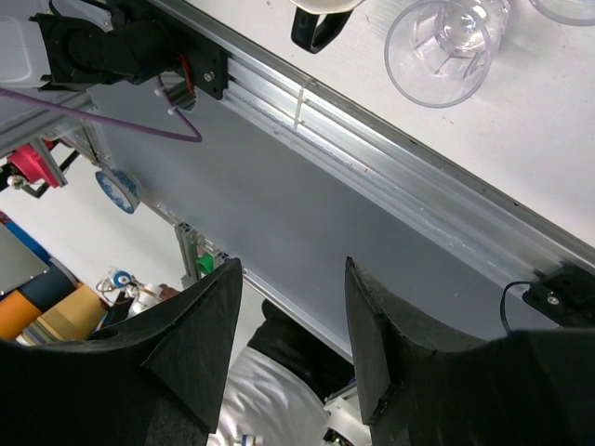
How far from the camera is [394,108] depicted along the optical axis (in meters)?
0.34

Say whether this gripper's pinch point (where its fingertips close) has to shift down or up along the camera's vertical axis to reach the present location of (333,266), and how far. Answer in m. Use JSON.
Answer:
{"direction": "down", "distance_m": 0.052}

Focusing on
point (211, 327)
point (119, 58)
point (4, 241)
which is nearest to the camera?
point (211, 327)

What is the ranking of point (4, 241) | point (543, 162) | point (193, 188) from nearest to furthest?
point (543, 162) → point (193, 188) → point (4, 241)

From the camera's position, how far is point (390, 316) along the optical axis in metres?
0.09

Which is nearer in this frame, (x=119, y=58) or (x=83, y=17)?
(x=119, y=58)

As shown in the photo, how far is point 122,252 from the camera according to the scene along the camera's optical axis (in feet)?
7.01

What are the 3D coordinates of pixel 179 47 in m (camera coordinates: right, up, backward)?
(-0.151, 0.211, -0.439)

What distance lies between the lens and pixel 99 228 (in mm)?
2163

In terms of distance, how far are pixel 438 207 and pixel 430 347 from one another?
33.8 cm

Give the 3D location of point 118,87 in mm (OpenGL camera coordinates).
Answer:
(-319, 230, -621)

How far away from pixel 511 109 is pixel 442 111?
0.05 m

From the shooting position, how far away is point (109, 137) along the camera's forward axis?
79.1cm

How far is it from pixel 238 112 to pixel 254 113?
30mm

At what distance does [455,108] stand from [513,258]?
167 mm

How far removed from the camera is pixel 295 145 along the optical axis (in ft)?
1.46

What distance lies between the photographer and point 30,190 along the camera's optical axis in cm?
128.8

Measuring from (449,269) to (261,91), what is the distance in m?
0.30

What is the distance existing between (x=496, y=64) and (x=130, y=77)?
37.6 cm

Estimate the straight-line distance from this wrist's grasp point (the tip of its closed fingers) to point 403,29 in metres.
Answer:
0.18

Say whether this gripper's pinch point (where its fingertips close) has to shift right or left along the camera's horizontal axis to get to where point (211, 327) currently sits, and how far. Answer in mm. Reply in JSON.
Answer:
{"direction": "left", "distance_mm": 21}

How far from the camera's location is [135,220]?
203.3 centimetres

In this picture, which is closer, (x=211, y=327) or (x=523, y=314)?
(x=211, y=327)

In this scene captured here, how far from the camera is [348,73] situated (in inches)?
13.44

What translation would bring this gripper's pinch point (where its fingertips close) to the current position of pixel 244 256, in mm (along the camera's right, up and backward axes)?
(-123, -57, -626)

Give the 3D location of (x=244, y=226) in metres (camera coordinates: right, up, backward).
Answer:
(-0.111, -0.009, -0.679)

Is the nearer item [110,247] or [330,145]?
[330,145]
